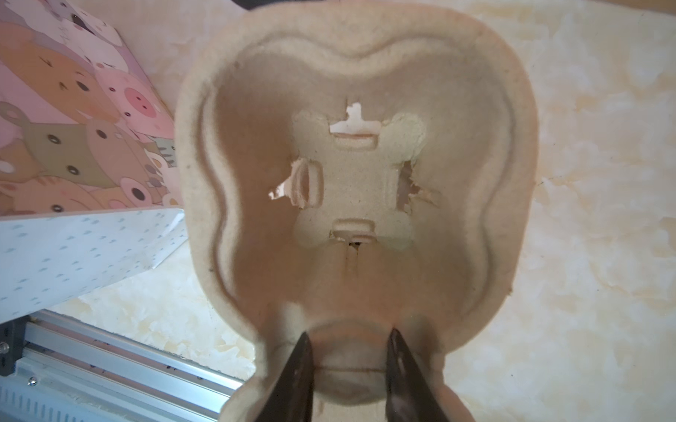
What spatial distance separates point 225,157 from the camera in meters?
0.084

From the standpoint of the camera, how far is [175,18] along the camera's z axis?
25.0cm

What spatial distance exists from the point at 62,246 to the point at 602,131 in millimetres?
368

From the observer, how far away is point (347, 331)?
0.296ft

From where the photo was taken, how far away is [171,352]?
0.282 m

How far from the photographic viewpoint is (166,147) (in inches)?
8.68

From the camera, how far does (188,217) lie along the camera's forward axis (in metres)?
0.084

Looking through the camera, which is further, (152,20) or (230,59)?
(152,20)

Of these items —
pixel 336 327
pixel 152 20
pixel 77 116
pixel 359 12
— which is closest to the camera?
pixel 359 12

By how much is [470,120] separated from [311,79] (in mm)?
55

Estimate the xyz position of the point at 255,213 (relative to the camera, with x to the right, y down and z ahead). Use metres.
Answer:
(-0.031, 0.001, 0.095)

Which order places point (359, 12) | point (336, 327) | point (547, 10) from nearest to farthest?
point (359, 12)
point (336, 327)
point (547, 10)

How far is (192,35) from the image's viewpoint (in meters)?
0.247

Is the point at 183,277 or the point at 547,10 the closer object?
the point at 547,10

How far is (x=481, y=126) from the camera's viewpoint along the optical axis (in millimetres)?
77

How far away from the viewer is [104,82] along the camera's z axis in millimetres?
201

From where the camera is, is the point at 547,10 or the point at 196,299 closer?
the point at 547,10

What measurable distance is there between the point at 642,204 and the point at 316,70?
0.271 m

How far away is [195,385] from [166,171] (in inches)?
8.62

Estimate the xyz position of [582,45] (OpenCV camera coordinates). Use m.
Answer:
(0.193, -0.123, 0.183)

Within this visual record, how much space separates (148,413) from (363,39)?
0.401m

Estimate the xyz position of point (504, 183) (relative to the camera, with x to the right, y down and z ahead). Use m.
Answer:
(0.050, -0.008, 0.073)

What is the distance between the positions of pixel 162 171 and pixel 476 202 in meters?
0.218
